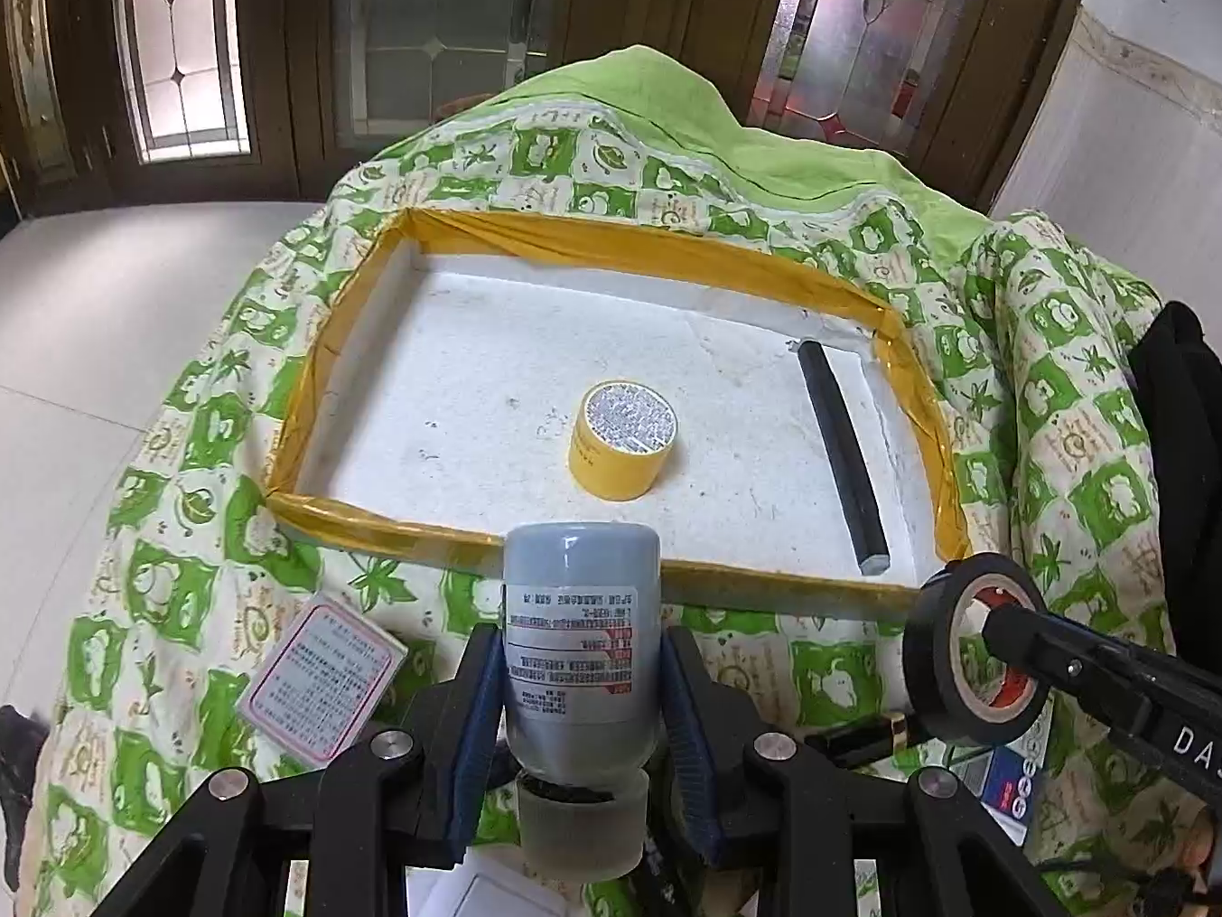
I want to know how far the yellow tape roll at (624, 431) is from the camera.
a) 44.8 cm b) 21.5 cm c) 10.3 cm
b
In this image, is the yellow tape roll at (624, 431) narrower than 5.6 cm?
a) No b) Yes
b
